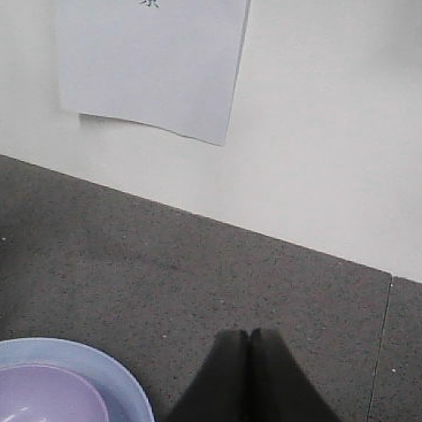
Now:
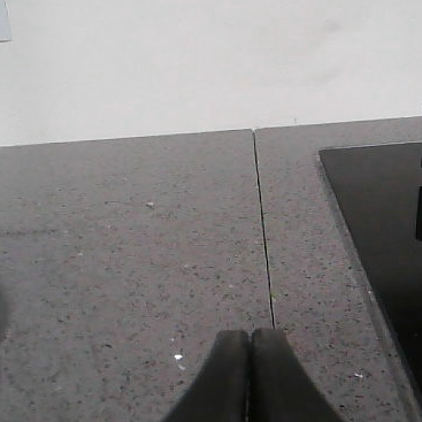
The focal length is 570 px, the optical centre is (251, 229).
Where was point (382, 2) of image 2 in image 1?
out of view
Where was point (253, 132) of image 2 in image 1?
[391, 279]
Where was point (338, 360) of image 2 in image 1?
out of view
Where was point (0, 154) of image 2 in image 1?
[185, 224]
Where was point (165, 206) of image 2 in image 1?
hidden
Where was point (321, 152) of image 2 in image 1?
out of view
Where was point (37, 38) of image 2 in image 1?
[244, 152]
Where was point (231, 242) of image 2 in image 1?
out of view
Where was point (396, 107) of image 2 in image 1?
out of view
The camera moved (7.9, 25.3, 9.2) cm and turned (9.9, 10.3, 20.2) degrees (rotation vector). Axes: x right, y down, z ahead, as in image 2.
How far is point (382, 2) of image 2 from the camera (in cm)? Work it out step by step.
In image 1: out of view, so can't triangulate
Depth ≈ 58.9 cm
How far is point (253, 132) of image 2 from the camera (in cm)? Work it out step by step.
In image 1: (391, 279)
Lens distortion: small
With the camera's turn undone = (391, 279) rotated by (-9.9, -10.3, -20.2) degrees = (315, 342)
Shift in y = 342 - 132 = 210 px
Pixels from centre = 342 - 229 = 113 px
Depth = (focal length * move down - pixels from centre * move ahead) / shift = (570 * 25.3 - 113 * 9.2) / 210 = (14421 - 1039.6) / 210 = 13381.4 / 210 = 63.7 cm
